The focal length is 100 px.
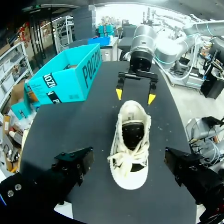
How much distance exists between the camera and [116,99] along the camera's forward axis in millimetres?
406

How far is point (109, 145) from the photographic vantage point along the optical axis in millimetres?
286

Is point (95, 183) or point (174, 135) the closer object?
point (95, 183)

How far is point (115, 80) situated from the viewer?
496 millimetres

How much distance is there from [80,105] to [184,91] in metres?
1.99

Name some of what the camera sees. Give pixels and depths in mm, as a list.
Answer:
- shoebox (65, 77): 314 mm

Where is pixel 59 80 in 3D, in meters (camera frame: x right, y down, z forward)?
(-0.205, -0.116, 0.324)

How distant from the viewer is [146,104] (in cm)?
37.8

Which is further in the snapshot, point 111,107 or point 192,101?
point 192,101

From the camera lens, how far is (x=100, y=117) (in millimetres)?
353

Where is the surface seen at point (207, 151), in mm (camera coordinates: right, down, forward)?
(946, 407, 582)

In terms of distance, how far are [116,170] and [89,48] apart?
2.276 ft

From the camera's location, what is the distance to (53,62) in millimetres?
505

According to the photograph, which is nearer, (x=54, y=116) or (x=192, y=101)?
(x=54, y=116)

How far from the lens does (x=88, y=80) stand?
0.43 m

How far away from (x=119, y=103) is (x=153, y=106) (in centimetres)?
13.8

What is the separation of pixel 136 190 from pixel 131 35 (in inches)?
92.03

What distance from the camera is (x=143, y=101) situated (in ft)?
1.28
